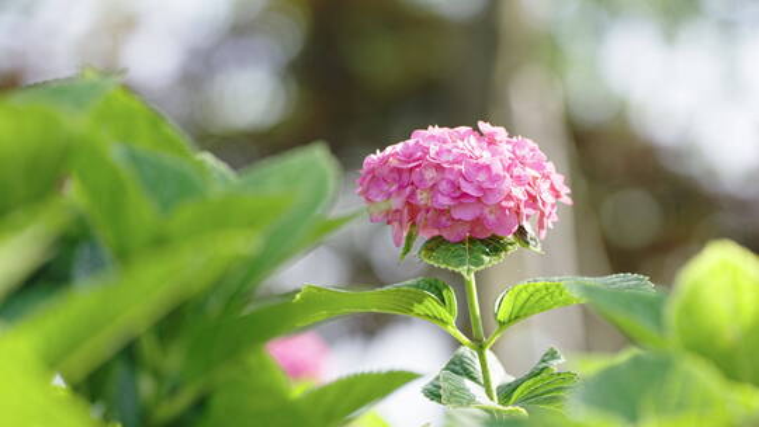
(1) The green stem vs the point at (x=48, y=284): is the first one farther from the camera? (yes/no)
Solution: Yes
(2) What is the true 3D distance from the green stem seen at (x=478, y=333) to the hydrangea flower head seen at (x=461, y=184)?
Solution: Around 106 millimetres
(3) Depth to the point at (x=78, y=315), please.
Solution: Around 623 millimetres
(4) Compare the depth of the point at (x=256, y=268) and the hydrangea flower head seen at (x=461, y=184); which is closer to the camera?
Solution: The point at (x=256, y=268)
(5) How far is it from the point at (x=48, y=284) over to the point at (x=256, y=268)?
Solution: Around 99 millimetres
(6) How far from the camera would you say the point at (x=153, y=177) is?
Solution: Around 701 millimetres
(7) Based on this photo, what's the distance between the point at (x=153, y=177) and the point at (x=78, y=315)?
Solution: Around 99 millimetres
